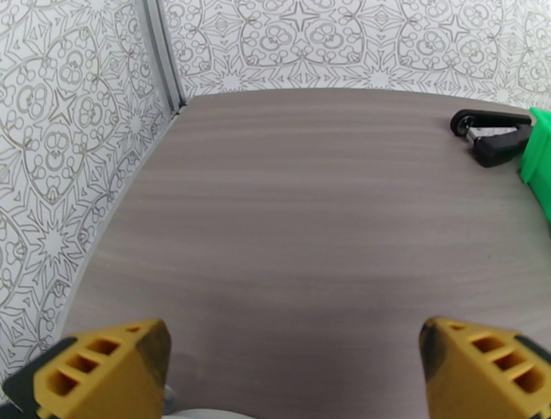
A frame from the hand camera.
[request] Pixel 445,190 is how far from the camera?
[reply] Depth: 244mm.
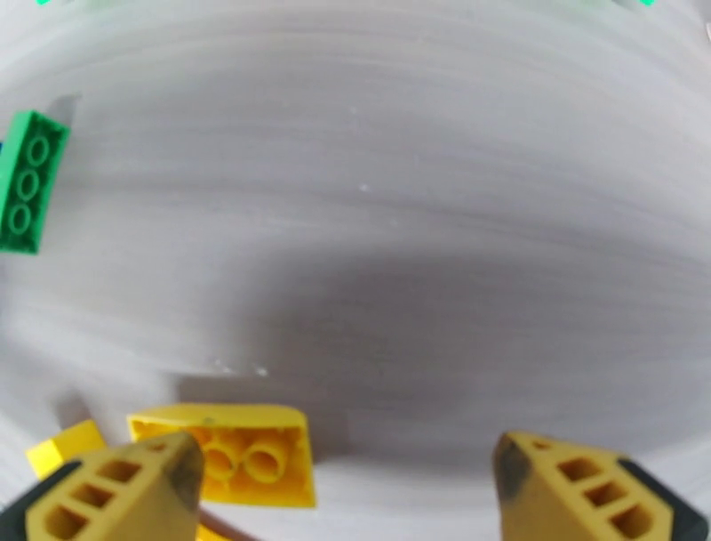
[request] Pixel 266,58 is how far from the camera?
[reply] Depth: 125mm.
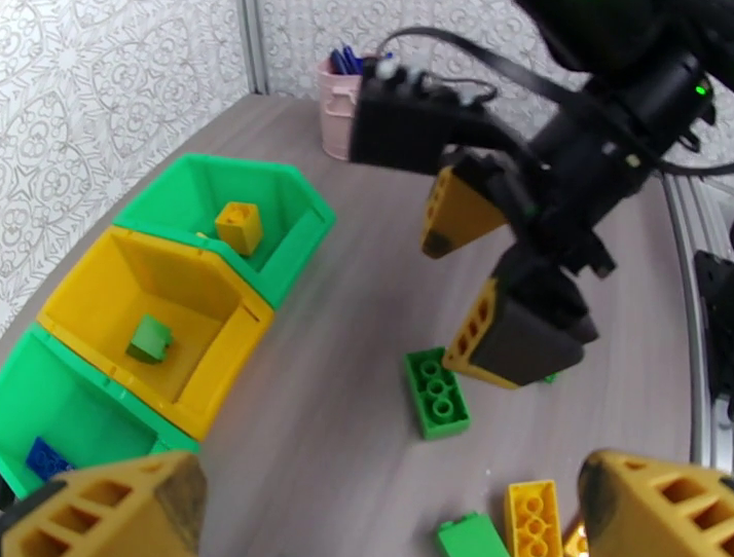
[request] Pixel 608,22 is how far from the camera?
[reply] Depth: 121mm.
